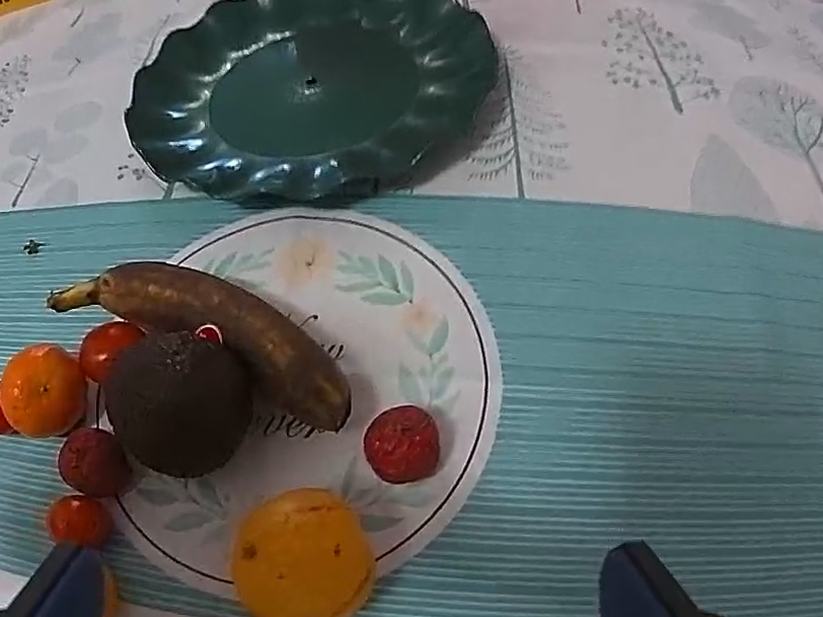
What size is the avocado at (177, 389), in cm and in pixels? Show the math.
Real size ≈ 6.1 cm
Edges: (177, 331), (177, 477)
Apparent size = 477 - 331 = 146 px
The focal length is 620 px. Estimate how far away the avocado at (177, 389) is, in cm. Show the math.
Distance = focal length * real size / apparent size = 620 * 6.1 / 146 = 25.9 cm
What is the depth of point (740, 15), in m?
0.384
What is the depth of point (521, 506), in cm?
25.2
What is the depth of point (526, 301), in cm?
29.4
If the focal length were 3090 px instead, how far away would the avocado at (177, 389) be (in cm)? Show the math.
Distance = focal length * real size / apparent size = 3090 * 6.1 / 146 = 129.1 cm
